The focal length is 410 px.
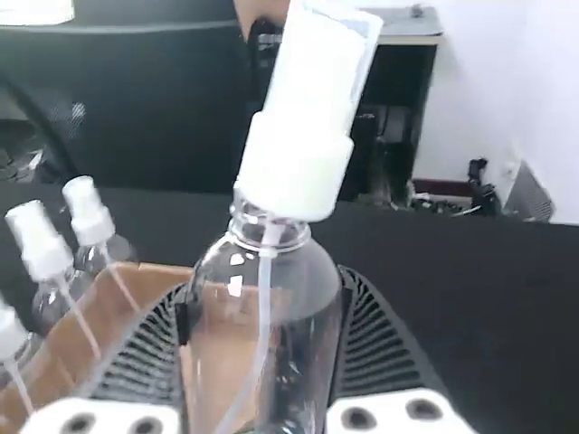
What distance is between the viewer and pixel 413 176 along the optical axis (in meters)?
2.004

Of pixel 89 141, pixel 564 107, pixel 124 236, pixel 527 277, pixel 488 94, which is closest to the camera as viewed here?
pixel 527 277

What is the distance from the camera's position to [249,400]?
0.117 meters

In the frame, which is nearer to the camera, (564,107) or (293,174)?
(293,174)

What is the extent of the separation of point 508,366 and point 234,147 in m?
0.590

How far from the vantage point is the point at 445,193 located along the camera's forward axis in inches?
72.06

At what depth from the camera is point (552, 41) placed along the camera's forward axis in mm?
1123

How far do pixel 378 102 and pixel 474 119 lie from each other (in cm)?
39.8

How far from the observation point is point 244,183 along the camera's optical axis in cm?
10.3

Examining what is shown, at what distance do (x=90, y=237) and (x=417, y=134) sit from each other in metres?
1.806

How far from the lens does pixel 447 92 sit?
170.9 centimetres

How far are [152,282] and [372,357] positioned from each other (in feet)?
0.891

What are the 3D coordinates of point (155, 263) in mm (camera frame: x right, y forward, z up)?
(-128, 412, -51)

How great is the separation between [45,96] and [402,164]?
1.645 metres

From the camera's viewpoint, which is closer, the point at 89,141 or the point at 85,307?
the point at 85,307

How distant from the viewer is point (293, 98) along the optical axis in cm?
9.3

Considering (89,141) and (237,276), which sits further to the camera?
(89,141)

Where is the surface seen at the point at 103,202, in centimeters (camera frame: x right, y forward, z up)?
(-22.2, 50.9, 1.3)

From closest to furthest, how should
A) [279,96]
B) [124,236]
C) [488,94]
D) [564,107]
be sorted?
1. [279,96]
2. [124,236]
3. [564,107]
4. [488,94]

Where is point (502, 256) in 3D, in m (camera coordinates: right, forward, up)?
(0.207, 0.390, -0.041)

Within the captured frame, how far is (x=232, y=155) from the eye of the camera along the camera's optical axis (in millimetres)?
782

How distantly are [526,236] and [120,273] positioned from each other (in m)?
0.377

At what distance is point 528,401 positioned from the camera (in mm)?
279
